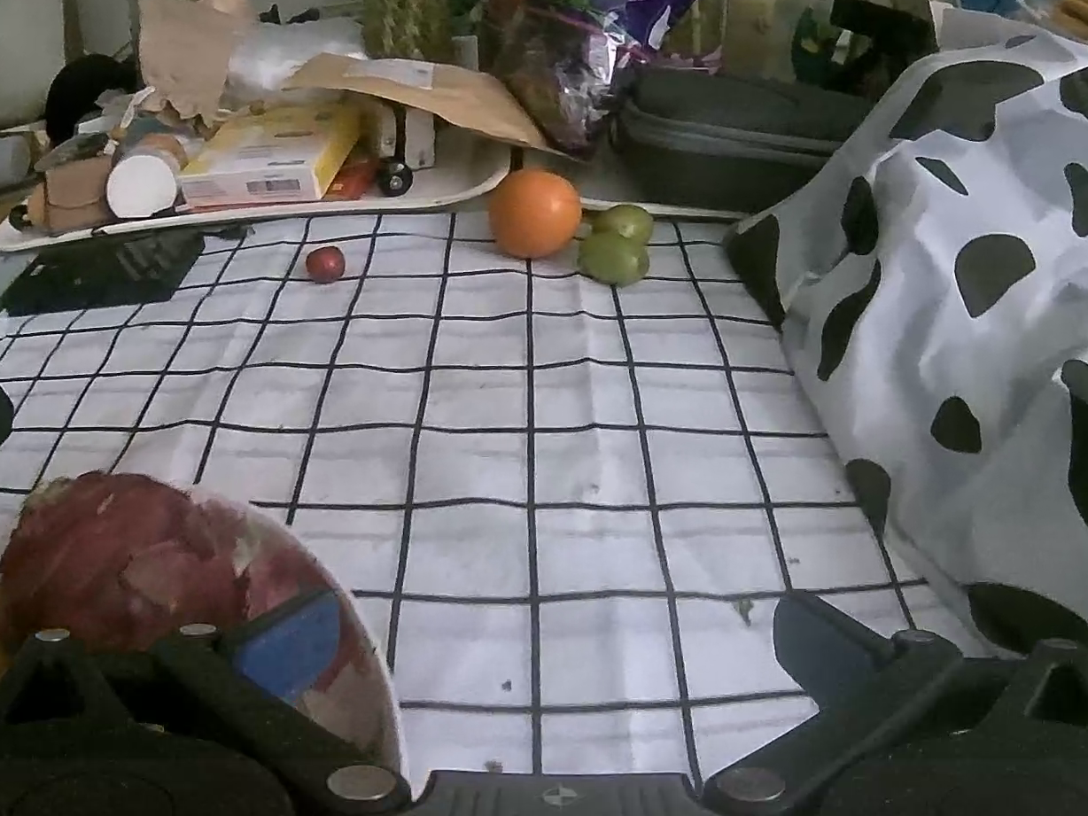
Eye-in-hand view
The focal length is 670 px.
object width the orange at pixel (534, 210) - 5 cm
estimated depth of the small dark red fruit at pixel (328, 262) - 34 cm
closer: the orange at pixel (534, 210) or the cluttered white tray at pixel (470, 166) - The orange
